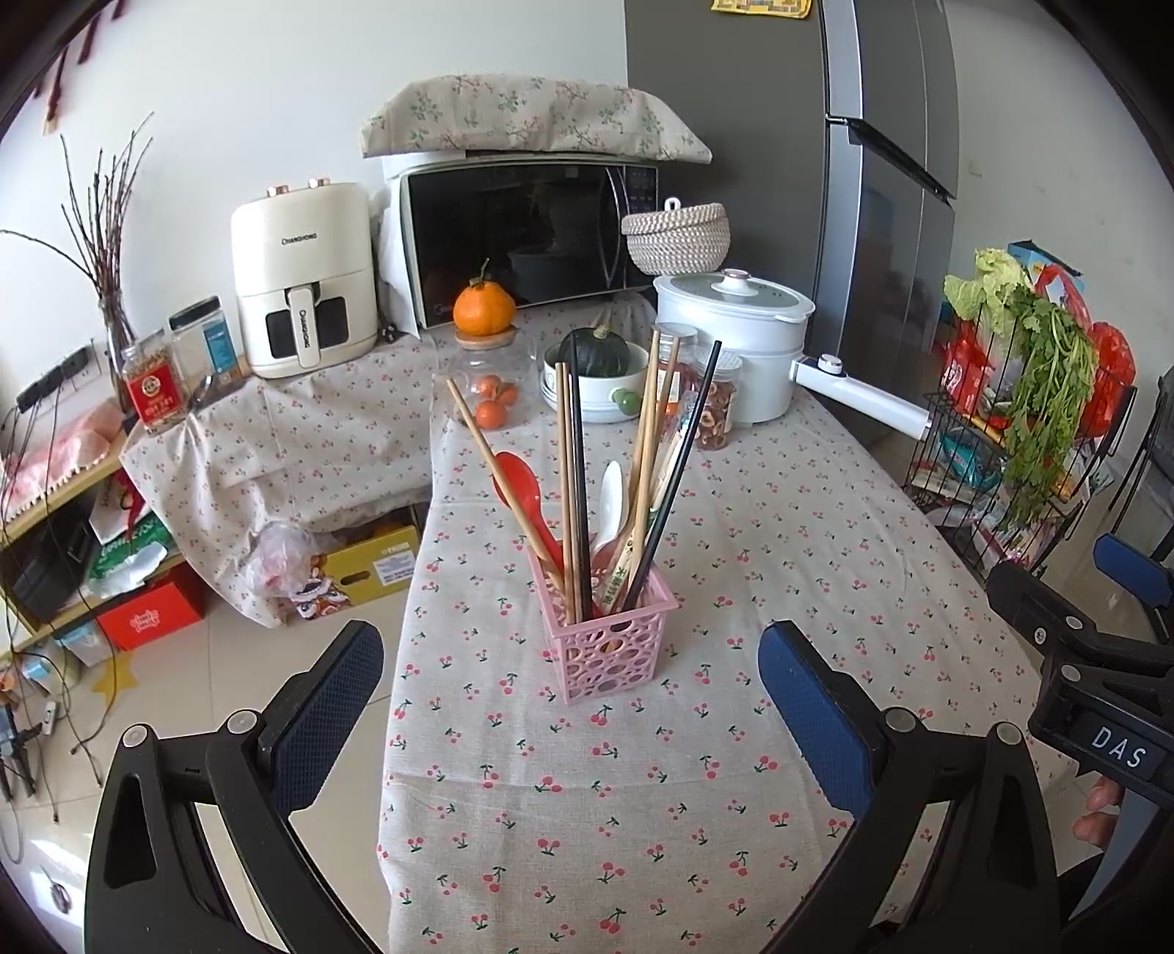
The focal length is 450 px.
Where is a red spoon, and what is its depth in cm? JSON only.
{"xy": [523, 481], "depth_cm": 29.2}
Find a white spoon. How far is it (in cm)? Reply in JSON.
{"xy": [613, 501], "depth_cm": 29.2}
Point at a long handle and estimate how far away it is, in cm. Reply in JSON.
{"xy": [536, 544], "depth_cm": 29.5}
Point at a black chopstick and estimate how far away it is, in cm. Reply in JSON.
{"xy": [695, 419], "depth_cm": 25.7}
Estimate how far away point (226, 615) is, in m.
0.70
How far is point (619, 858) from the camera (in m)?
0.21
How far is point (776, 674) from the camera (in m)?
0.10
